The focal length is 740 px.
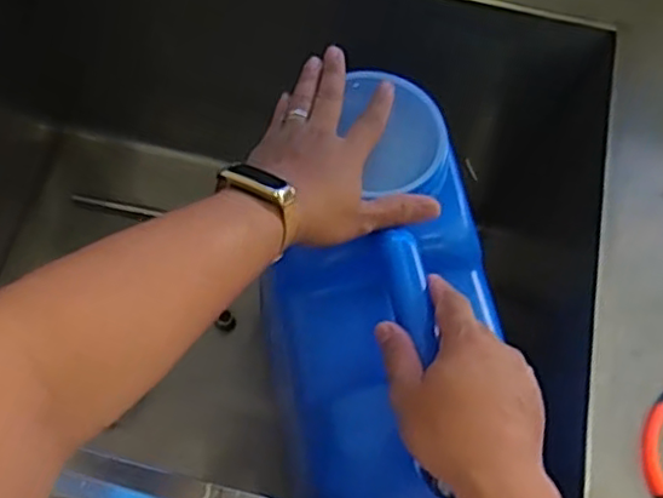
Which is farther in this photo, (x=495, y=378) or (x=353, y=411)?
(x=353, y=411)

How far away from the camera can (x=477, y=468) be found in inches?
15.29

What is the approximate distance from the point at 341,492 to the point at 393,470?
4.3cm

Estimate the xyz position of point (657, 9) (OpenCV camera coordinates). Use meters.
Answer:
(0.336, -0.250, 0.811)

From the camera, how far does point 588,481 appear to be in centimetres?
51.4

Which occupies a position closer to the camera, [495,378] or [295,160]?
[495,378]

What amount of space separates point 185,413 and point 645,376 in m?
0.556

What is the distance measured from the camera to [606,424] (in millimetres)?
532

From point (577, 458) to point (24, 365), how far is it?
38.7 centimetres

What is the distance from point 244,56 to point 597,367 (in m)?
0.598

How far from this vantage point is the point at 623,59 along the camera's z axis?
667 millimetres

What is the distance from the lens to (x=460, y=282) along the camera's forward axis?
0.588 metres

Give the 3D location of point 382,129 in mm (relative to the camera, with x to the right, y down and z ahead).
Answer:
(35, -87, 543)

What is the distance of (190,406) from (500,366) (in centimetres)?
57.0

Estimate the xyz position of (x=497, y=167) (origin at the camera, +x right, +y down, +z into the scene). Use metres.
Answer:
(0.225, -0.112, 1.049)

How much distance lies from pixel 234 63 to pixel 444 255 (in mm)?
488

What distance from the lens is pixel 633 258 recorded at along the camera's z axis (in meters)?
0.586

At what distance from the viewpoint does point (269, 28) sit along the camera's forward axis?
92.6 cm

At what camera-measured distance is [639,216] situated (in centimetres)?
60.1

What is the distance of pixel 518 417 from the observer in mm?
415
